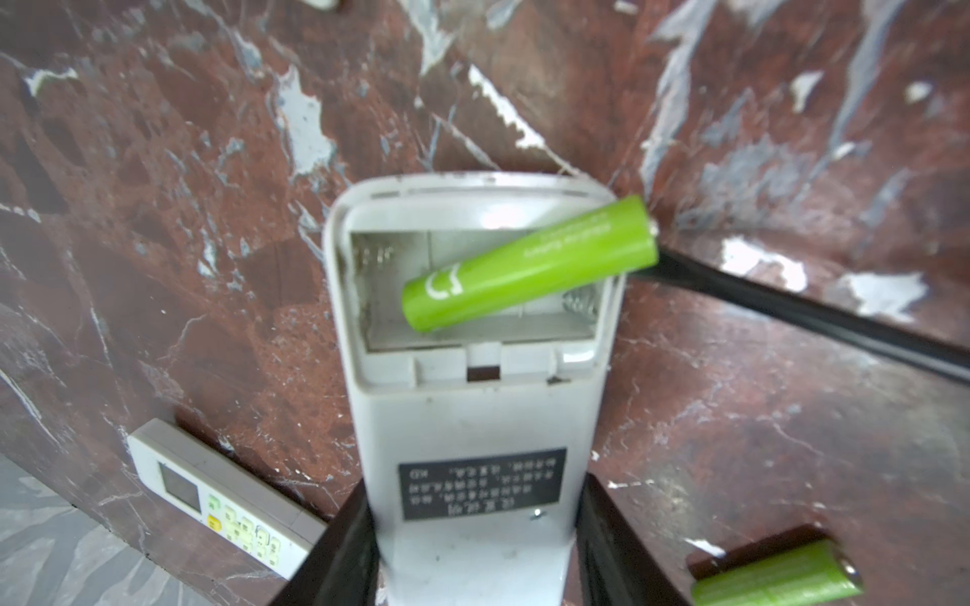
Question: Which way would a fan aimed from the white remote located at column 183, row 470 at the green battery located at column 601, row 245 push the air, left or right as seen by the camera?
Answer: right

Question: Is the sign of range_to(the green battery located at column 601, row 245) minus range_to(the white remote) negative or positive?
Answer: negative

Question: If the white remote were spun around to face directly toward the green battery located at column 601, row 245, which side of the picture would it be facing, right or left?
Answer: right

Question: A list sorted from nearest to farthest from the camera puts the white remote before the green battery located at column 601, row 245. Is that order correct or wrong?
Answer: wrong

